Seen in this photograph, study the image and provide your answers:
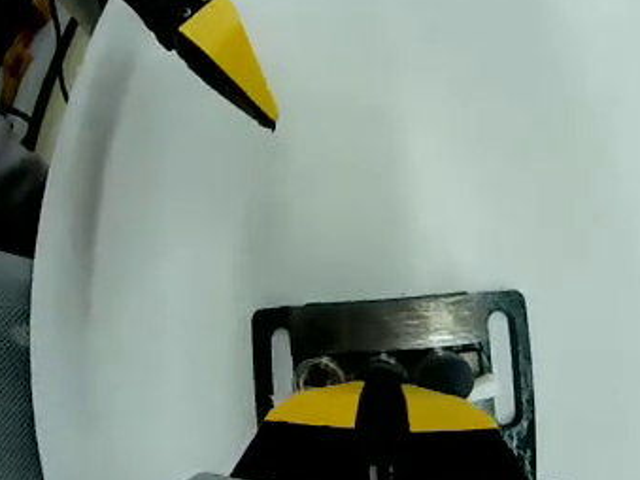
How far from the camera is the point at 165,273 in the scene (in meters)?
0.229

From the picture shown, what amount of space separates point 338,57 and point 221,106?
3.31 inches

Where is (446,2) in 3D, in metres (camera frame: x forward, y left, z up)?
(0.241, -0.088, 0.169)

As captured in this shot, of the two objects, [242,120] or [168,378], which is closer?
[168,378]

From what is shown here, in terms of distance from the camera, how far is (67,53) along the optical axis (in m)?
1.313

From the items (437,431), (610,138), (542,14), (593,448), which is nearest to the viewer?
(437,431)

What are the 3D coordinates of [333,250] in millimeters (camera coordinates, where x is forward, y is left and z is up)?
(214, -7, -6)

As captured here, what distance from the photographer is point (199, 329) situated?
21.7 centimetres

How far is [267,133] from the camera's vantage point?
238 millimetres

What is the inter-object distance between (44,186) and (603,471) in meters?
0.519

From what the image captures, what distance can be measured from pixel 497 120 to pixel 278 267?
153 millimetres

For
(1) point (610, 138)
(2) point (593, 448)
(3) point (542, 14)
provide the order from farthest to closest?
(3) point (542, 14) > (1) point (610, 138) > (2) point (593, 448)

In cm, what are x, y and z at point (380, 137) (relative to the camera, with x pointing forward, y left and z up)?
(22.4, -3.5, 5.9)

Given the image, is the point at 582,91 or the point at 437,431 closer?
the point at 437,431

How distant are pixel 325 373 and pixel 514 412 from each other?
0.105 metres

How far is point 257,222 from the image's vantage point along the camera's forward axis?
226 mm

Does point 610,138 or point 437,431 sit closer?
point 437,431

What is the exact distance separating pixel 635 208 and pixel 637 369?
96 millimetres

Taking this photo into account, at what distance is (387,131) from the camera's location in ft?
0.737

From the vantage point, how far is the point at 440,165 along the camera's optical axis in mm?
214

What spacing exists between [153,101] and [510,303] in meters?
0.267

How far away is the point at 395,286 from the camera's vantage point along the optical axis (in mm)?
204

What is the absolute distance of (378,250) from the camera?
21.0cm
